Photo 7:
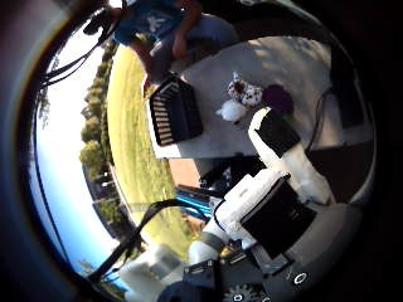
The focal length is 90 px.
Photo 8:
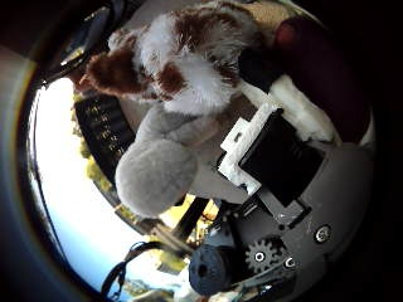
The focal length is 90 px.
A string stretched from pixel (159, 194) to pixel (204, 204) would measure 14.3 in.
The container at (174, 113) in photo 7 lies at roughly 24.8 in from the camera.
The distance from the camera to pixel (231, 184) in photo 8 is 7.0 in.
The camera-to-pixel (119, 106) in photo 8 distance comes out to 8.8 in.
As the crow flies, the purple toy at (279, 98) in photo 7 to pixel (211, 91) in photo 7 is 13.0 in.
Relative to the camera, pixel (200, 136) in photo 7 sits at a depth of 21.9 in.
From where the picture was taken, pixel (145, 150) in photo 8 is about 2.8 in away.
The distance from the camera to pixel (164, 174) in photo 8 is 2.6 in.
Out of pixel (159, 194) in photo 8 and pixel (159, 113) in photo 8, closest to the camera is pixel (159, 194) in photo 8.
